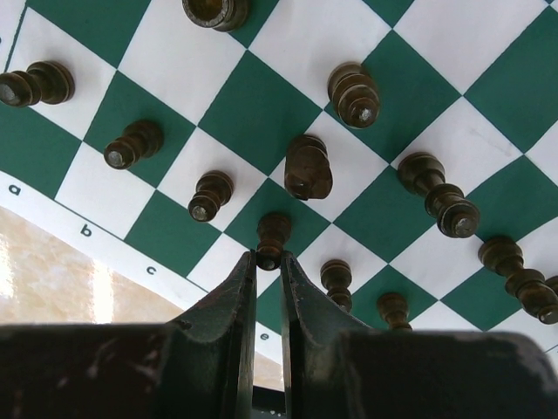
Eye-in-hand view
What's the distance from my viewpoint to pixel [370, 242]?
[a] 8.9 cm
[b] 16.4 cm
[b]
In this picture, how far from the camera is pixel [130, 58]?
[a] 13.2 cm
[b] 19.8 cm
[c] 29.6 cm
[a]
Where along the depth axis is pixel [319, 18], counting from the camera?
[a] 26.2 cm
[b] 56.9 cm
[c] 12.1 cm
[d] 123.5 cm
[c]
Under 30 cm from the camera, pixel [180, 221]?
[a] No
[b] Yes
[b]
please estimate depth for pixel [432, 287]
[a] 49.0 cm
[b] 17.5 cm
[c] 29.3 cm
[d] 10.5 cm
[b]
